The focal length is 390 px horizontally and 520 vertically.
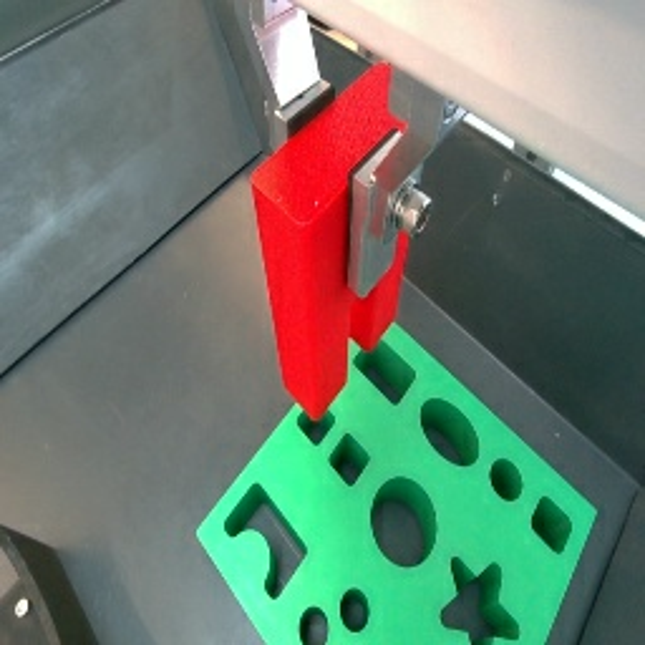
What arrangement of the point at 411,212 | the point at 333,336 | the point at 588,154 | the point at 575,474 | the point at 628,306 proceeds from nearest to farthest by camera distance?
the point at 588,154, the point at 411,212, the point at 333,336, the point at 628,306, the point at 575,474

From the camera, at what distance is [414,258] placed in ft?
1.495

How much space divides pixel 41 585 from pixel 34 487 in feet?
0.361

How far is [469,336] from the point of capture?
1.460 ft

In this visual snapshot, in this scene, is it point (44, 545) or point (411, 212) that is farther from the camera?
point (44, 545)

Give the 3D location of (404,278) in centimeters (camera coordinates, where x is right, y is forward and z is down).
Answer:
(10.9, 48.2, -4.0)

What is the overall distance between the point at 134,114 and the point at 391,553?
1.572ft

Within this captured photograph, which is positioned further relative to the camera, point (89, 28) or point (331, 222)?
point (89, 28)

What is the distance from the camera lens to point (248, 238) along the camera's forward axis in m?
0.516

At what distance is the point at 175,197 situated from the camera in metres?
0.530

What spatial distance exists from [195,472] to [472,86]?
37.9 centimetres

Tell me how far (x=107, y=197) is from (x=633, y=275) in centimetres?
53.2

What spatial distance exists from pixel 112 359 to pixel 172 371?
74 millimetres

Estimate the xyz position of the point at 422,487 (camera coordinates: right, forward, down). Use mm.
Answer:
(89, 329, 104)

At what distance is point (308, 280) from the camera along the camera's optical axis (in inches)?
5.12

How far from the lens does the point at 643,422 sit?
1.100 ft

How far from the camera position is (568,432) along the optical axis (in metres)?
0.395

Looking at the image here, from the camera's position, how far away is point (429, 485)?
12.94 inches

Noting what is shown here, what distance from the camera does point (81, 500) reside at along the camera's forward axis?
378mm

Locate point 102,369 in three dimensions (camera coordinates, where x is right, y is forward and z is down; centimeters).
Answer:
(-24.0, 43.9, 4.0)

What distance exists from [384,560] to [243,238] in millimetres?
340

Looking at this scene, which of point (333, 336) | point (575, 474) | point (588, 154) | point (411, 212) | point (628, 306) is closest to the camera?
point (588, 154)
